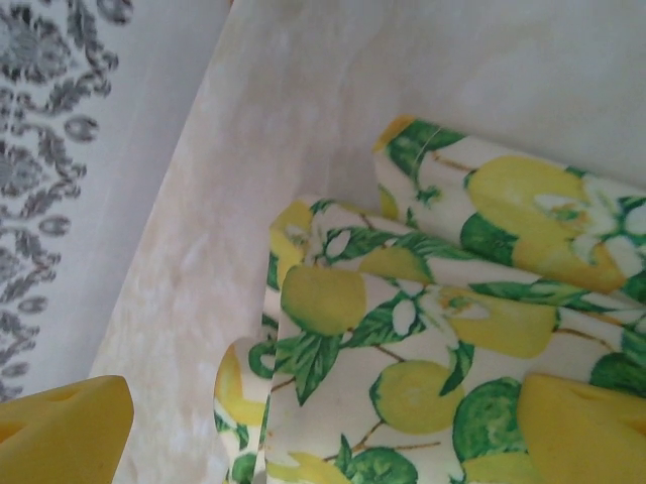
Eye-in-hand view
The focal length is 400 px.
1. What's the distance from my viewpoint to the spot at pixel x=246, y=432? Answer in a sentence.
The camera is separated from the spot at pixel x=246, y=432 by 0.130 metres.
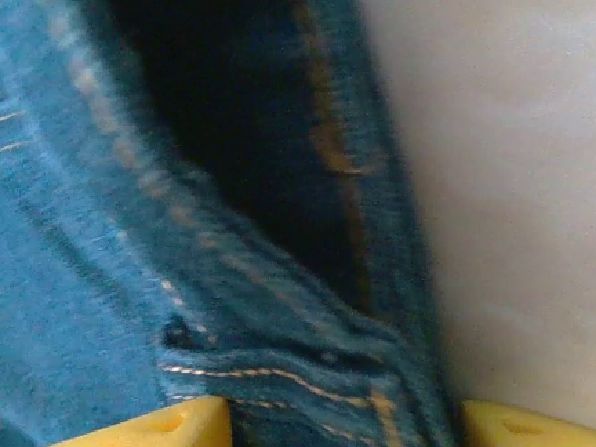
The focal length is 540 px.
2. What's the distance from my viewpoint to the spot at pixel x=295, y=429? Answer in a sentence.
The camera is separated from the spot at pixel x=295, y=429 by 0.096 metres.
